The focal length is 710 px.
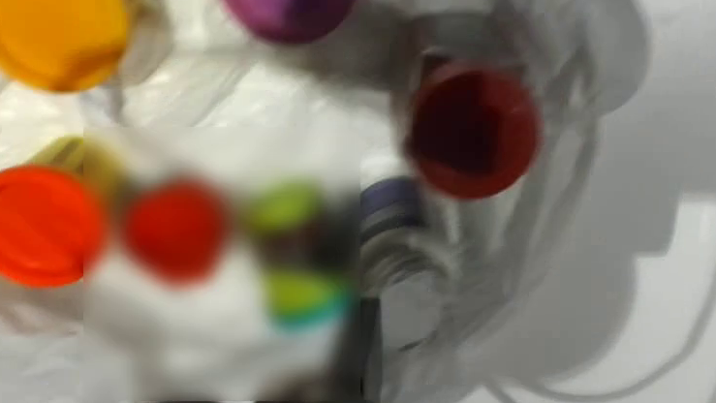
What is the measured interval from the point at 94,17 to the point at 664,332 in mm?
336

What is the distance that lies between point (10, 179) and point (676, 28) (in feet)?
0.951

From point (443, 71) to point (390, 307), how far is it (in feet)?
0.334

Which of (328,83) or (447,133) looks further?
(328,83)

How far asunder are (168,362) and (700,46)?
0.300m

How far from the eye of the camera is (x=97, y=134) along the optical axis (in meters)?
0.328

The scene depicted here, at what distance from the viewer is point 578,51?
0.287 metres

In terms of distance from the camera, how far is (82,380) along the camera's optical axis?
32.0 cm

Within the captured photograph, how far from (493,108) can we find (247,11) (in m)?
0.098

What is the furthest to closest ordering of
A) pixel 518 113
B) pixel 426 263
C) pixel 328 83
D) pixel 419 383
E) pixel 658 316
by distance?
pixel 658 316
pixel 419 383
pixel 328 83
pixel 426 263
pixel 518 113

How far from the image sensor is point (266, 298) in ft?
1.202

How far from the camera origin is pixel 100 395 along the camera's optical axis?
328mm

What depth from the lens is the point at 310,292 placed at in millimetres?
324

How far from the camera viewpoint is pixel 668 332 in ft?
1.316

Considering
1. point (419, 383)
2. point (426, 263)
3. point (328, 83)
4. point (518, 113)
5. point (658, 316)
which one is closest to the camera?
point (518, 113)

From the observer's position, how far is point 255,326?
37.0cm

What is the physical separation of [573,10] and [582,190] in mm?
89

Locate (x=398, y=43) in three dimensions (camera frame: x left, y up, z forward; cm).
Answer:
(-1.7, 6.6, 29.7)

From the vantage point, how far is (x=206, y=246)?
31.9 centimetres

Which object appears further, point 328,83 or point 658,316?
point 658,316

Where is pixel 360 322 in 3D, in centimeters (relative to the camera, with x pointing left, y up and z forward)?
(-0.1, -2.4, 14.1)

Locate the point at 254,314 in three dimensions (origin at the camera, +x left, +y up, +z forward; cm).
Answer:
(5.2, -5.8, 36.9)
